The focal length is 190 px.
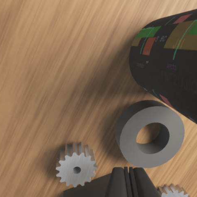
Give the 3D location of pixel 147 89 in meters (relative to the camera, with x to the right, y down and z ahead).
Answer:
(0.037, -0.007, 0.141)

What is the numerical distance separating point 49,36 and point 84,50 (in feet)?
0.10

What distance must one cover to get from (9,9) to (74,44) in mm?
52

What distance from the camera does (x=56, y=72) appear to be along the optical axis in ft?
0.52

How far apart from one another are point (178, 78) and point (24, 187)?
0.18 meters

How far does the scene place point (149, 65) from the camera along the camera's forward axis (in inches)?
4.63

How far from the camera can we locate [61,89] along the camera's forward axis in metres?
0.16

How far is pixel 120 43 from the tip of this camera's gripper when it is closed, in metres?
0.11

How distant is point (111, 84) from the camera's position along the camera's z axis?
16.9cm

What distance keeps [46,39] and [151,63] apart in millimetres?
86

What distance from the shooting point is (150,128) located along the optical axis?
0.19m

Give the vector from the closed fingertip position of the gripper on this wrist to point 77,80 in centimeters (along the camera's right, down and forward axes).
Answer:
(-3.2, -5.2, 7.2)

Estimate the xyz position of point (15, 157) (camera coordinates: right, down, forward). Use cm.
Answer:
(-7.6, 5.4, 17.6)

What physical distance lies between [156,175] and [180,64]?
161 mm

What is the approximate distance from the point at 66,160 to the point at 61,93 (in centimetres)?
5.8

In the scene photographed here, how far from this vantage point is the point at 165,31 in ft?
0.35

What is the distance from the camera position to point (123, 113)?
0.574 ft

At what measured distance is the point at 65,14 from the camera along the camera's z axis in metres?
0.15

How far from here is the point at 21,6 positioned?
0.467 feet

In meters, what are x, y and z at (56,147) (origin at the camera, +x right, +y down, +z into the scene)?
(-0.040, 0.046, 0.179)
